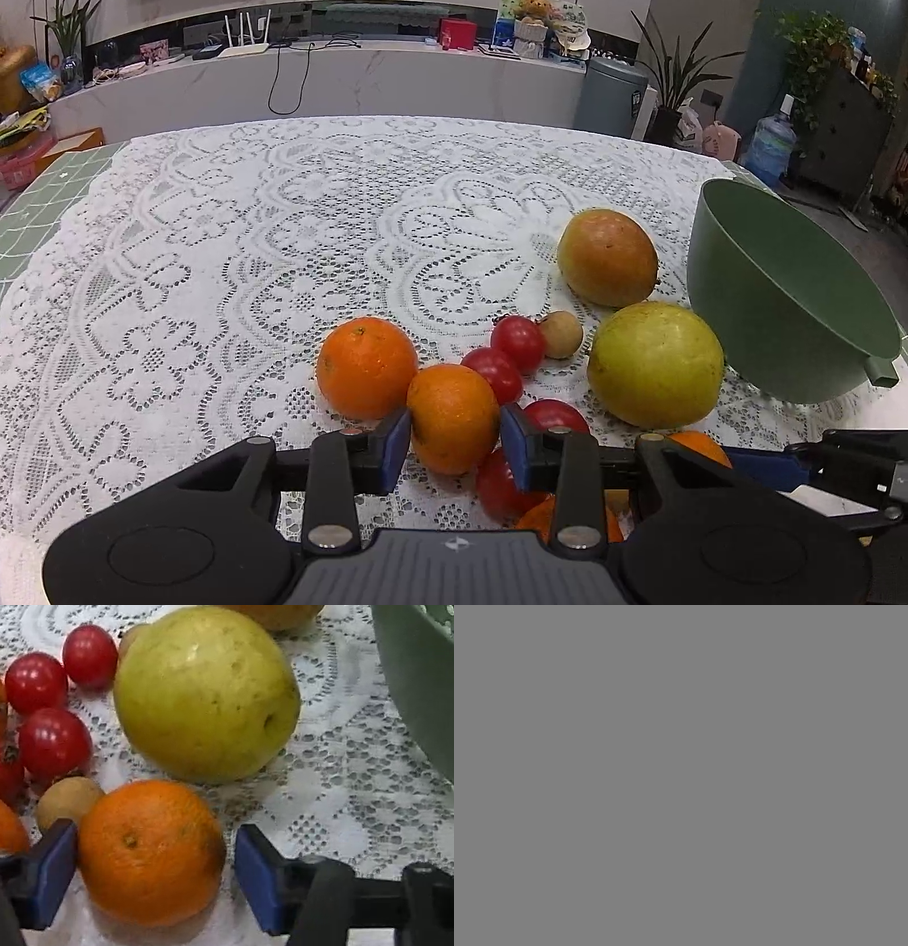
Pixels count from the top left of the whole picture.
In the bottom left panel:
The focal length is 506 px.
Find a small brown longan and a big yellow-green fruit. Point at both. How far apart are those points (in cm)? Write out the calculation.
Small brown longan: pixel (69, 800), depth ≈ 17.3 cm
Big yellow-green fruit: pixel (205, 693), depth ≈ 15.8 cm
Gap across the image ≈ 5.9 cm
Depth gap = 17.3 - 15.8 = 1.5 cm
Total distance = √(gap across the image² + depth gap²) = √(5.9² + 1.5²) = 6.1 cm
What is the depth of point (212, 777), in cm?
16.9
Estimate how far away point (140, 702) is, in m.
0.171
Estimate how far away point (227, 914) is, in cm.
16.2
